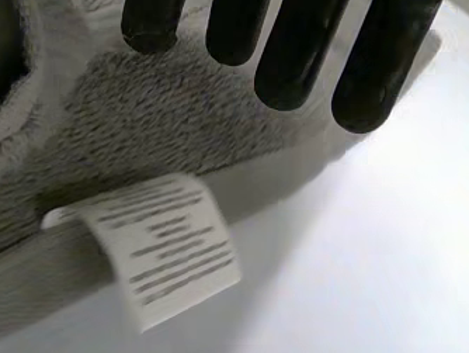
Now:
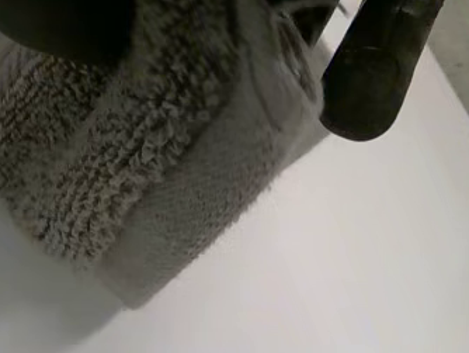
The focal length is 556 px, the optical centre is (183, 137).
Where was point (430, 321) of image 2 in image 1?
out of view
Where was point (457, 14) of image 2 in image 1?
out of view
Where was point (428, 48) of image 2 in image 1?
out of view
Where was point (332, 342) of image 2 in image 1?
out of view
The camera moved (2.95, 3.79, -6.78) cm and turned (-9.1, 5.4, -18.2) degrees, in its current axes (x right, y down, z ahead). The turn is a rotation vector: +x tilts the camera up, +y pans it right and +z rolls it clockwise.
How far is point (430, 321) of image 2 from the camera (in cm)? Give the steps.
Same point in image 1: out of view, so can't triangulate
Depth ≈ 35.5 cm
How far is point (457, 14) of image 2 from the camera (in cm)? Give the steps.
Same point in image 1: out of view, so can't triangulate
Depth ≈ 61.6 cm
